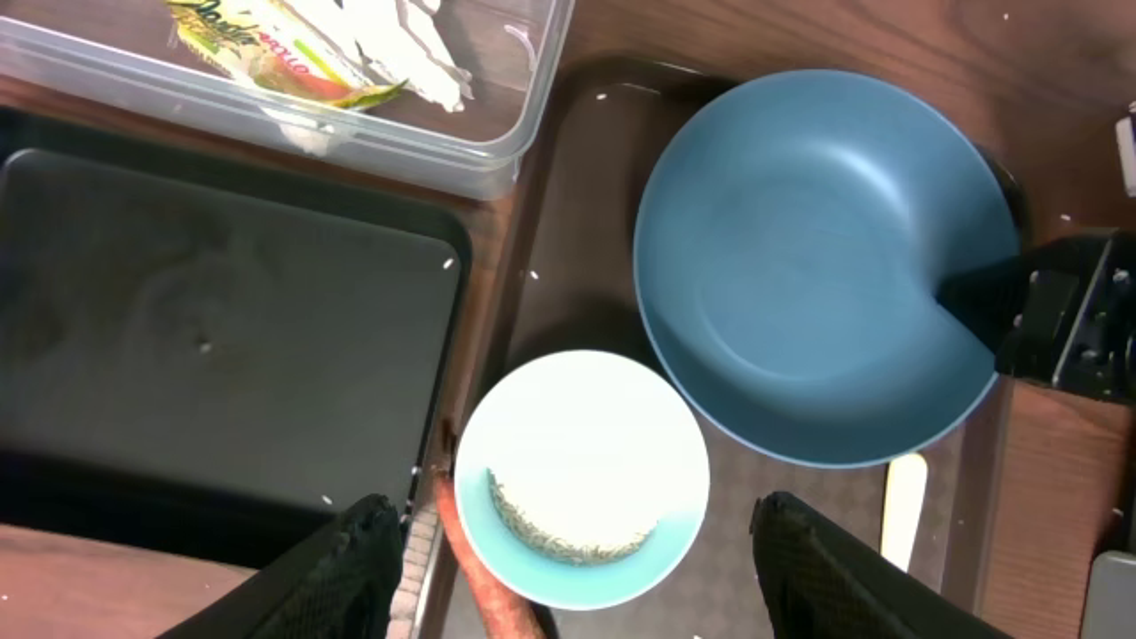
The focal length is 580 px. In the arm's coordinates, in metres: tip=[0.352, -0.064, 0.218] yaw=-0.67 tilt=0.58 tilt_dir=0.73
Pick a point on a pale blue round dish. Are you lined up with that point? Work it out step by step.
Pale blue round dish: pixel (826, 203)
Spot straight below the gripper: (524, 427)
Offset right in the picture ~ 0.175 m
Offset up in the picture ~ 0.131 m
Picture right, in the arm's axes = (cos(yaw), sin(yaw)) = (cos(-0.67), sin(-0.67)) = (0.784, -0.621)
Picture up, in the arm's axes = (-sin(yaw), cos(yaw)) = (0.621, 0.784)
Move = offset right * picture right + offset up * picture up = 0.175 * (0.784, -0.621) + 0.131 * (0.621, 0.784) = (0.219, -0.006) m
Target = tip + move = (0.352, -0.064) + (0.219, -0.006) = (0.571, -0.070) m
Distance to move = sqrt(0.219**2 + (-0.006)**2) = 0.219 m
Lined up (within 0.02 m)? 0.219 >= 0.02, so no
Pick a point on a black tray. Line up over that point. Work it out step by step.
Black tray: pixel (231, 293)
Spot straight below the gripper: (524, 427)
Offset right in the picture ~ -0.160 m
Offset up in the picture ~ 0.070 m
Picture right, in the arm's axes = (cos(yaw), sin(yaw)) = (cos(-0.67), sin(-0.67)) = (0.784, -0.621)
Picture up, in the arm's axes = (-sin(yaw), cos(yaw)) = (0.621, 0.784)
Move = offset right * picture right + offset up * picture up = -0.160 * (0.784, -0.621) + 0.070 * (0.621, 0.784) = (-0.082, 0.154) m
Target = tip + move = (0.352, -0.064) + (-0.082, 0.154) = (0.270, 0.090) m
Distance to move = sqrt((-0.082)**2 + 0.154**2) = 0.174 m
Already lined up (within 0.02 m)? 0.174 >= 0.02, so no
